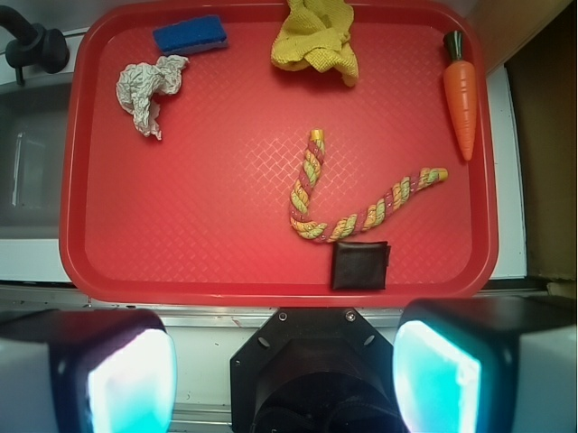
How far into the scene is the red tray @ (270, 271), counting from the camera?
~29.1 cm
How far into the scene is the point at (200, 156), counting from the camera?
~30.2 cm
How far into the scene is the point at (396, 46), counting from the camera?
~30.5 cm
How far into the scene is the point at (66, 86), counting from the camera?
~32.6 cm
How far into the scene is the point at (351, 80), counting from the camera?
~28.8 cm
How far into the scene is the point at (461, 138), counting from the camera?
~28.1 cm
